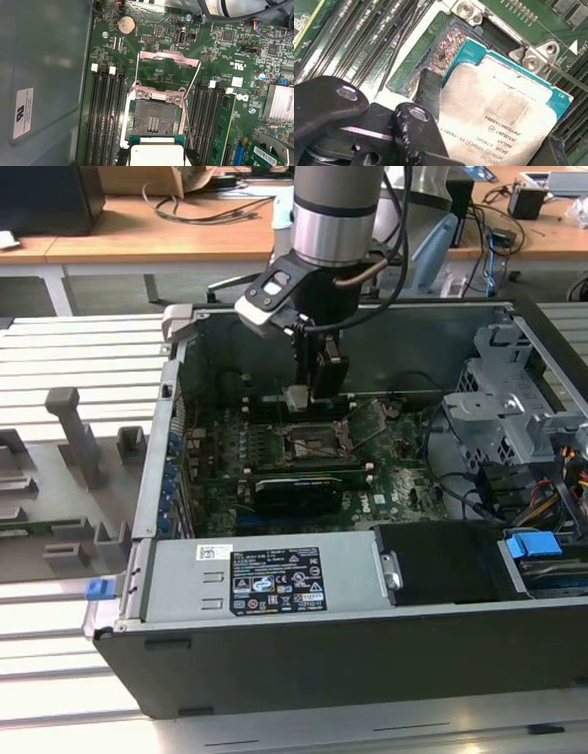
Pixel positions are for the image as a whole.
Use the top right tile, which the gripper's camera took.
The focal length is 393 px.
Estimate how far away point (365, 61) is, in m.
0.216
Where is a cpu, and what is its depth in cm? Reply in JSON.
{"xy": [502, 125], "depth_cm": 14.4}
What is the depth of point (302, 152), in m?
0.094
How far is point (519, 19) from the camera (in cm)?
21.2
